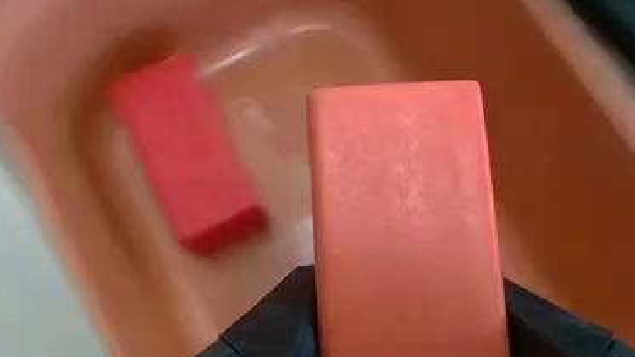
Q: To pick up the red block near [165, 109], how wide is it across?
[A] 15 mm [B] 30 mm
A: B
Q: How long does the red block near [165, 109] measure from end to end?
[A] 145 mm [B] 310 mm [C] 68 mm
A: C
Q: How far into the scene is the red block near [165, 109], counting from the camera?
[A] 187 mm [B] 403 mm
A: A
